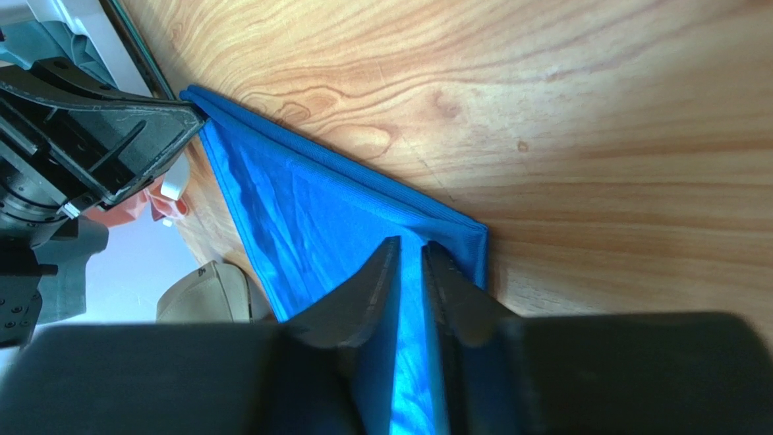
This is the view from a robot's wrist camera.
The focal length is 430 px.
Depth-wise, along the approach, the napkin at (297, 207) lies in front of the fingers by 5.8 centimetres.
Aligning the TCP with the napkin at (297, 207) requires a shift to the left.
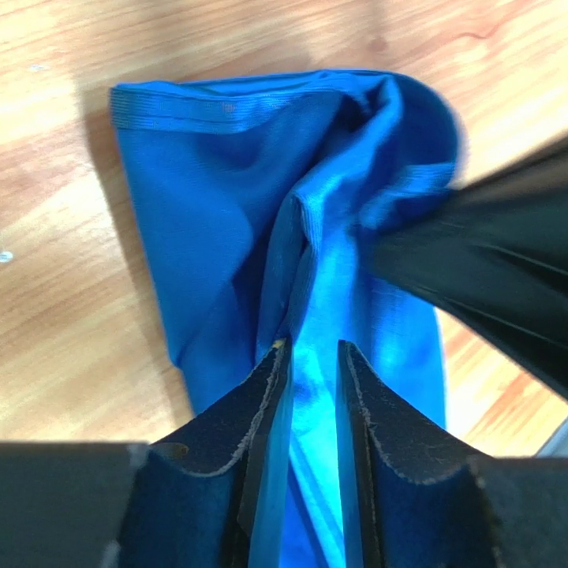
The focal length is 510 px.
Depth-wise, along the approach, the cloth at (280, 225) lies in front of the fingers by 2.1 centimetres.
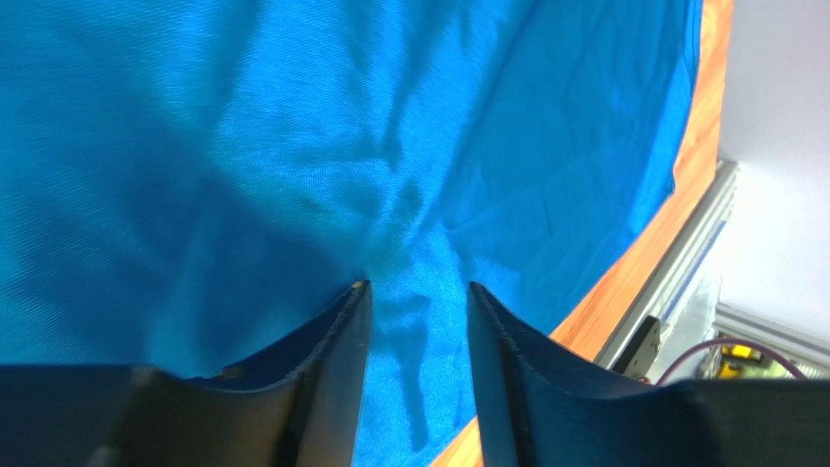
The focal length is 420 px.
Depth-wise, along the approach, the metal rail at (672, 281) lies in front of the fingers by 16.2 centimetres.
